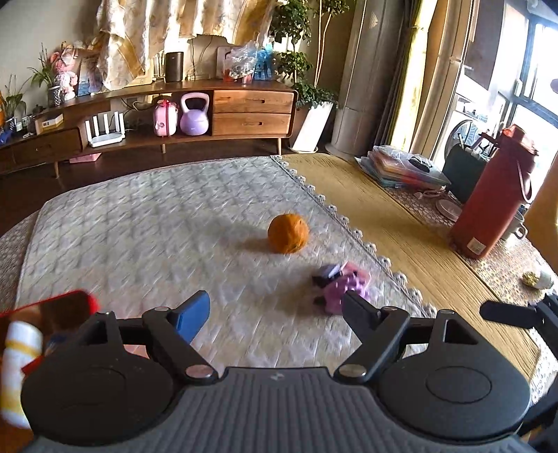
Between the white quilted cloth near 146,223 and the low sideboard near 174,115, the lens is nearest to the white quilted cloth.
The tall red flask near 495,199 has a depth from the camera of 34.1 cm.
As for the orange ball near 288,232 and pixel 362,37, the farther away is pixel 362,37.
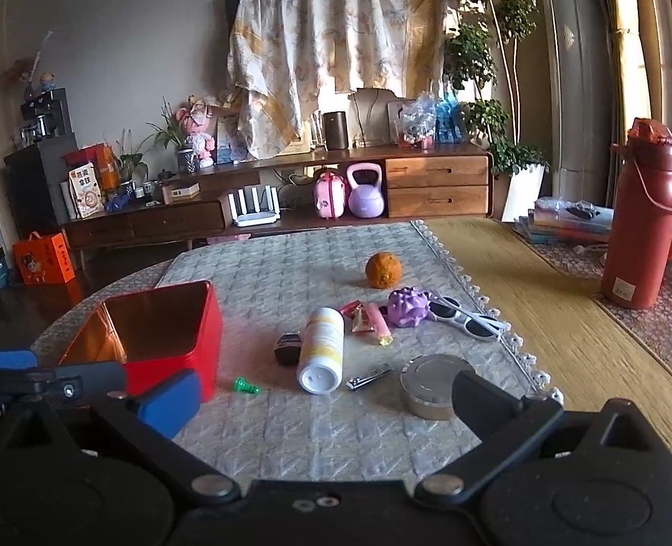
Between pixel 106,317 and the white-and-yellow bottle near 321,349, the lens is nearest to the white-and-yellow bottle near 321,349.
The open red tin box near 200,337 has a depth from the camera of 40.0 cm.
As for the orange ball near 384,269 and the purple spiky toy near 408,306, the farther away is the orange ball.
